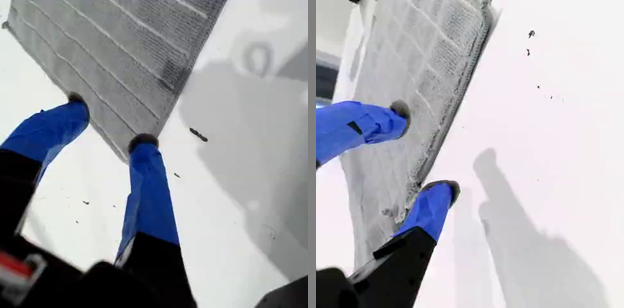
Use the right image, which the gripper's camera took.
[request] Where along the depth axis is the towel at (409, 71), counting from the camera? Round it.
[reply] I'd say 0.25 metres.
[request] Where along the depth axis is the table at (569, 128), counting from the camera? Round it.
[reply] I'd say 0.11 metres.
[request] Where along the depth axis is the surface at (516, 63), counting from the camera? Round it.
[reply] I'd say 0.14 metres.
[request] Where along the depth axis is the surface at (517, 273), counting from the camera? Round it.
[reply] I'd say 0.12 metres.
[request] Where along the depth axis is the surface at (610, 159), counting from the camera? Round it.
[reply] I'd say 0.09 metres.
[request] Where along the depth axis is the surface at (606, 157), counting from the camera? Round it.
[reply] I'd say 0.09 metres.
